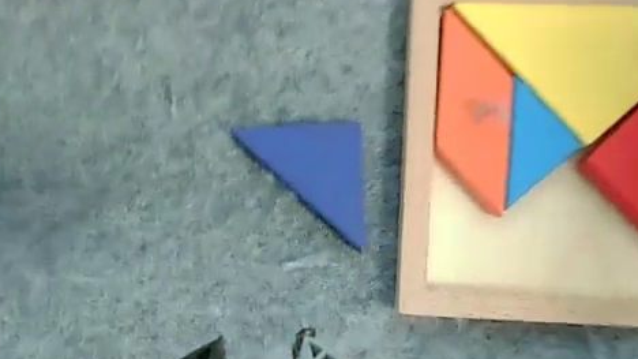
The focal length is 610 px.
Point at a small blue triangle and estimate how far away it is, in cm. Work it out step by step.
Location: (544, 144)
Endpoints: (511, 142), (579, 147)
Size in the image = √((579 − 511)² + (147 − 142)²) = 68 px
Real size ≈ 2.3 cm
Depth = focal length × real size / size in the image = 610 × 2.3 / 68 = 20.6 cm
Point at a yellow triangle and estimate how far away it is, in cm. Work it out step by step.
Location: (590, 59)
Endpoints: (575, 131), (577, 5)
Size in the image = √((577 − 575)² + (131 − 5)²) = 126 px
Real size ≈ 4.4 cm
Depth = focal length × real size / size in the image = 610 × 4.4 / 126 = 21.3 cm
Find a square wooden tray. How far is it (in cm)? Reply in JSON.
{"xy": [563, 260], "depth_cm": 22.4}
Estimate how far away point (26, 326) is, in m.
0.24
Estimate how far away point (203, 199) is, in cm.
23.7
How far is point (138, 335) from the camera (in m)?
0.24
